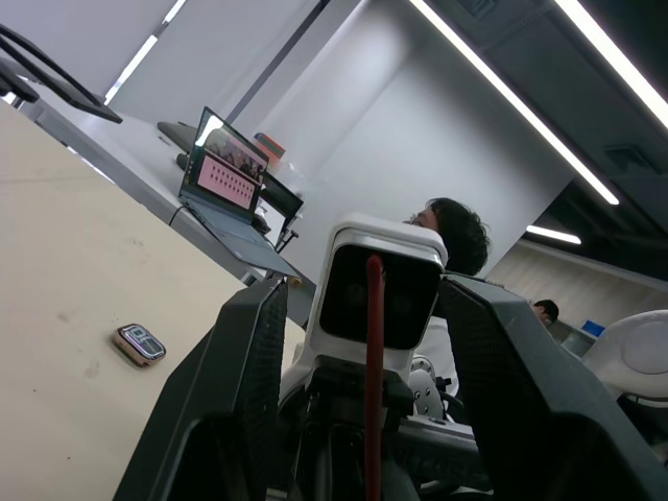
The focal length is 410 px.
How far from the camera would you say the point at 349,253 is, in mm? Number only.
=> 150
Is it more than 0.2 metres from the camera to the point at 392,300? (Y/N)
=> N.
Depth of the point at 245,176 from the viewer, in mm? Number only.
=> 1270
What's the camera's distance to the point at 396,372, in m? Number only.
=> 0.164
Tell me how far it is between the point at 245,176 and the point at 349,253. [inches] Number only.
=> 46.3
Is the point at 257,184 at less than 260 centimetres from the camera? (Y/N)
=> Y.
